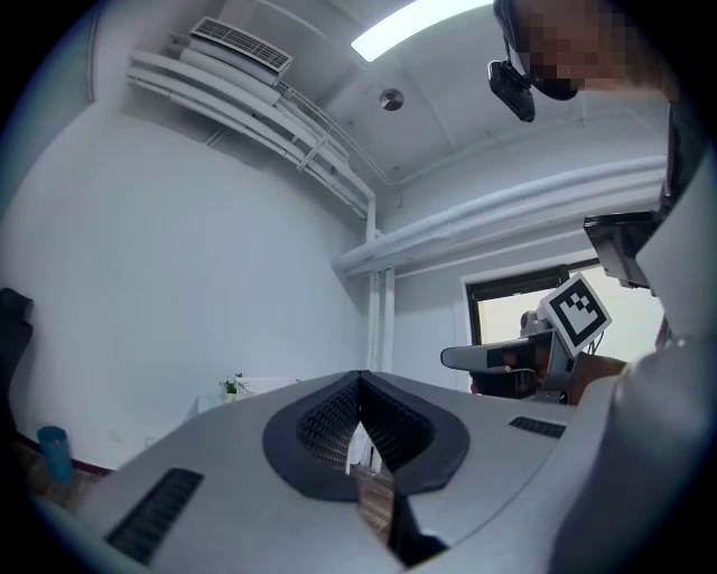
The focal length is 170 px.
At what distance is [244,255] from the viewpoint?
3.749 feet

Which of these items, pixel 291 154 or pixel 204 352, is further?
pixel 291 154

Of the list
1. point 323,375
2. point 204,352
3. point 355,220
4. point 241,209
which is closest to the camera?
point 204,352

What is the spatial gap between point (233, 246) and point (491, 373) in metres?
1.492

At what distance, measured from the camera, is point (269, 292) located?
1.249m

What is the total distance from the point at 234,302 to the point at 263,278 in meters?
0.291

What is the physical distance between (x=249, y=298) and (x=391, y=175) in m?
2.196

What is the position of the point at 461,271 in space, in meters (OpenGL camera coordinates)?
(0.926, 0.158, -1.375)

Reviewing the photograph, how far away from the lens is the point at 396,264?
1.554m

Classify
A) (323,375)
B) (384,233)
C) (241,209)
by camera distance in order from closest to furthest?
(241,209)
(323,375)
(384,233)

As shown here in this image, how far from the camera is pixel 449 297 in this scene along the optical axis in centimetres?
138.1

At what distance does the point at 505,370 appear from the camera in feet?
0.459

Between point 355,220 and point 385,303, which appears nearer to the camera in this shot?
point 385,303

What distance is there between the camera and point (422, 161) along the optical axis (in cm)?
174.5

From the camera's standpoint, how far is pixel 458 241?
45.97 inches

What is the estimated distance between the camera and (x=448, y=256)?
1.492 m

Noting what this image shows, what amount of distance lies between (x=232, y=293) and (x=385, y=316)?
1267mm

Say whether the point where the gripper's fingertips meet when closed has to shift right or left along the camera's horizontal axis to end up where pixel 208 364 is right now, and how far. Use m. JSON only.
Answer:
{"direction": "left", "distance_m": 0.966}

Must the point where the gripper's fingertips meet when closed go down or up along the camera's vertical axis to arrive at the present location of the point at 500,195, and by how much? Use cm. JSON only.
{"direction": "up", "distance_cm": 65.3}

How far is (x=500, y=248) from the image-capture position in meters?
1.188

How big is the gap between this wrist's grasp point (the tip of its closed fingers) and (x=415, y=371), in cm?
152.4

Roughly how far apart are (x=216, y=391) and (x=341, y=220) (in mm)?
2098

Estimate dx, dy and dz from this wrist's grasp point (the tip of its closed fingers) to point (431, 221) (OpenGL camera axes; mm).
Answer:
(511, 530, -970)

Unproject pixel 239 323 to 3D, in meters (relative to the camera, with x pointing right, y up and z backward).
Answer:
(-0.834, -0.240, -1.038)

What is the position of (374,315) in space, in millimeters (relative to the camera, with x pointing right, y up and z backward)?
(166, -254, -1620)

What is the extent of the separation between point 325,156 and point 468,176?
56.60 inches

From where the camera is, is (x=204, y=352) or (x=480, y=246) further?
(x=480, y=246)
